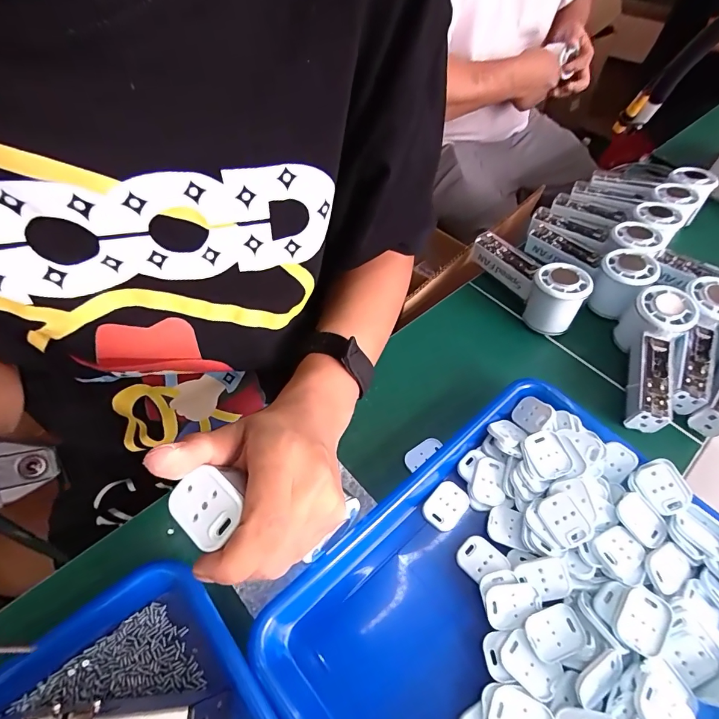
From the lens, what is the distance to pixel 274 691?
0.231 meters

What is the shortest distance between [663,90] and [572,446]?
669 millimetres

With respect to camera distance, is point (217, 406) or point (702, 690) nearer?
point (702, 690)

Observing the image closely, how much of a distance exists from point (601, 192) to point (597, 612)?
1.765 ft

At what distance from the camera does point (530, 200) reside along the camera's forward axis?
607 mm

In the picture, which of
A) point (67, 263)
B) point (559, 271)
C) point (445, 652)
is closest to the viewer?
point (67, 263)

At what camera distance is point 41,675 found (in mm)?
244

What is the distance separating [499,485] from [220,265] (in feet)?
0.892

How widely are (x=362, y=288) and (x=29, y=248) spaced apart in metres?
0.211

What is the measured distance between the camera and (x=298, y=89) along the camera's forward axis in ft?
0.693

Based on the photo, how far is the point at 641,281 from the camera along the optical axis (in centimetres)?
41.2

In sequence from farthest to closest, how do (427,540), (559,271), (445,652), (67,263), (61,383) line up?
1. (559,271)
2. (61,383)
3. (427,540)
4. (445,652)
5. (67,263)

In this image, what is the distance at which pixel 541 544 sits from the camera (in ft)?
0.942

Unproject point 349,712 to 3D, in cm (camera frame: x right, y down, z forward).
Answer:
(-0.7, 23.7, 24.3)

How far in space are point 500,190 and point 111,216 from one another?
83.8 centimetres

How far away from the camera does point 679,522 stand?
0.950ft

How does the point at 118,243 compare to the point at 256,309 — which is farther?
the point at 256,309

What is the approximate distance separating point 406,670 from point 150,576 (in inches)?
7.56

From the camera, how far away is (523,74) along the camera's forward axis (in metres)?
0.769

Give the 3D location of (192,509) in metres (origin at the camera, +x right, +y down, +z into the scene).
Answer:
(-0.081, 0.074, 0.188)

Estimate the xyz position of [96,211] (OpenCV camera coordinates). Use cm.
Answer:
(-13.1, -7.2, 21.3)

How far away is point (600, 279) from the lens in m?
0.449

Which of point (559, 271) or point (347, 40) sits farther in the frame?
point (559, 271)
